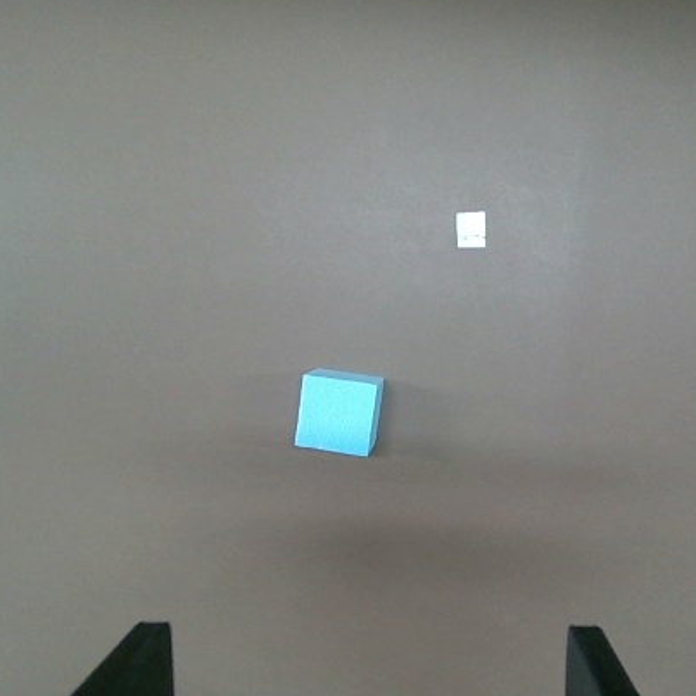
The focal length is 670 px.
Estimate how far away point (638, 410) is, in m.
0.584
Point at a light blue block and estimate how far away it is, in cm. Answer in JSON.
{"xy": [339, 411], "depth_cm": 53.6}
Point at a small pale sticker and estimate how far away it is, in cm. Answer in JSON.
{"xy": [470, 230], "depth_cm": 57.3}
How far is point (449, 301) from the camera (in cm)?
58.2
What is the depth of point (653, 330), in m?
0.575
